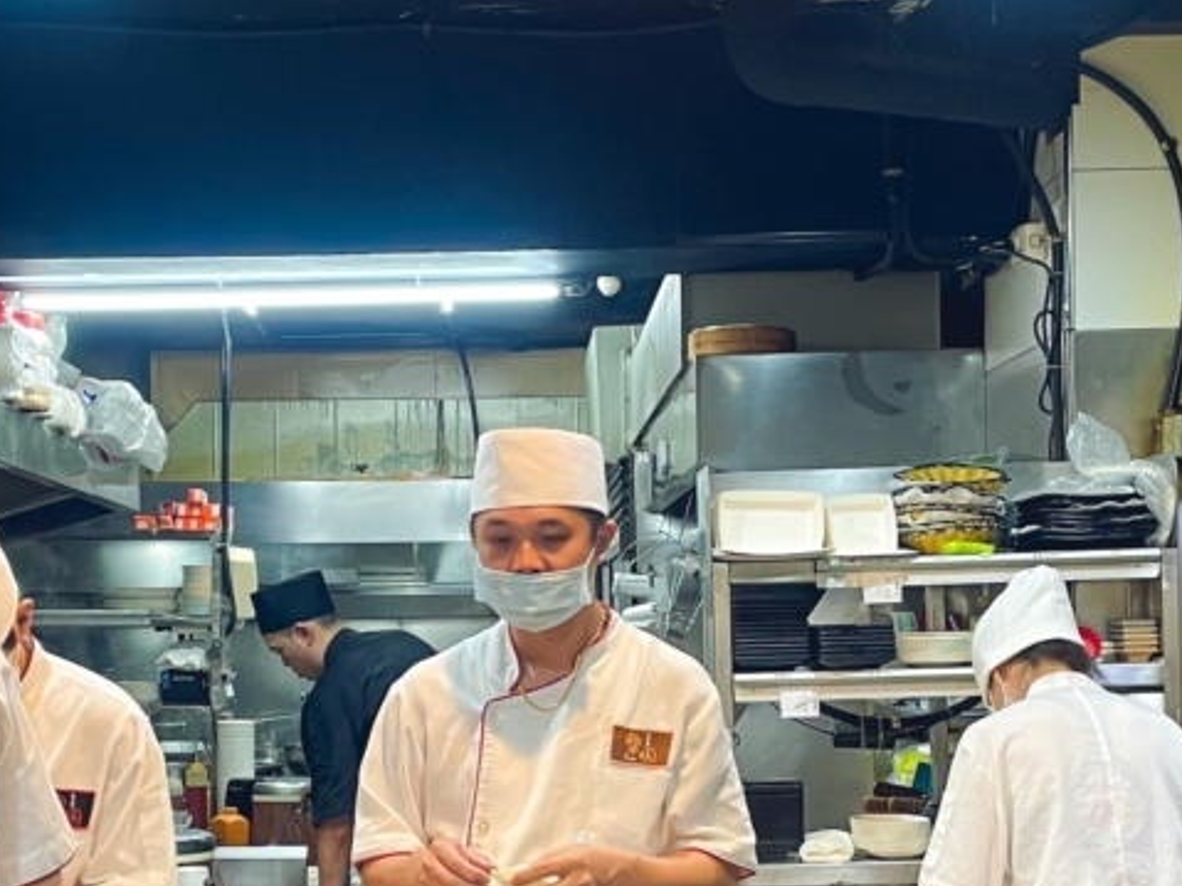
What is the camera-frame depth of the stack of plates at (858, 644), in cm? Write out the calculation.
Edge pixels: (811, 647), (896, 646)
True span parallel to the image plane ≈ 19.5 cm
Span in pixels = √((896 − 811)² + (647 − 646)²) = 85 px
Focal length ≈ 1900 px
Distance = focal length × true span ÷ span in pixels = 1900 × 19.5 ÷ 85 = 435.9 cm
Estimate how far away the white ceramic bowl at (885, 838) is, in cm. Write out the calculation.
Edge pixels: (850, 834), (930, 837)
True span parallel to the image plane ≈ 18.1 cm
Span in pixels = √((930 − 850)² + (837 − 834)²) = 80 px
Distance = focal length × true span ÷ span in pixels = 1900 × 18.1 ÷ 80 = 429.9 cm
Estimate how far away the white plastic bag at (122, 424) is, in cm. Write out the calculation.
Edge pixels: (82, 379), (159, 470)
True span parallel to the image plane ≈ 39.9 cm
Span in pixels = √((159 − 82)² + (470 − 379)²) = 119 px
Distance = focal length × true span ÷ span in pixels = 1900 × 39.9 ÷ 119 = 637.1 cm
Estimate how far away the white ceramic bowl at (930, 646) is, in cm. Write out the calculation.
Edge pixels: (896, 648), (972, 648)
True span parallel to the image plane ≈ 17.3 cm
Span in pixels = 972 − 896 = 76 px
Distance = focal length × true span ÷ span in pixels = 1900 × 17.3 ÷ 76 = 432.5 cm
